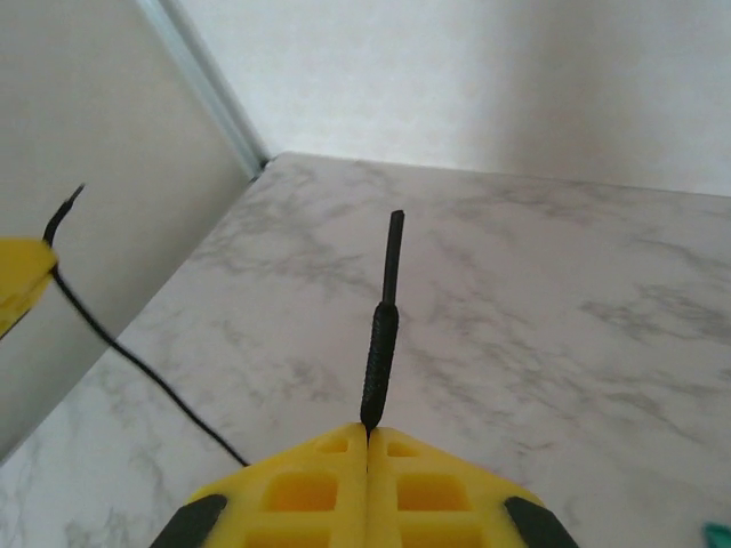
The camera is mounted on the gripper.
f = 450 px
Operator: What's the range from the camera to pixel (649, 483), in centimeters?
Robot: I'd say 32.4 centimeters.
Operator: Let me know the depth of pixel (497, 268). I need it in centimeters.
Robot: Maybe 48.7 centimeters.
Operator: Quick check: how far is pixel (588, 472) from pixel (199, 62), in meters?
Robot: It comes to 0.741 meters.
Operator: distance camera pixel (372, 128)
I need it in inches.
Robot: About 25.0 inches from the camera.
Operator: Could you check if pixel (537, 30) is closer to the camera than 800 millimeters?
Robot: yep
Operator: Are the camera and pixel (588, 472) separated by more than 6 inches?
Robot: yep
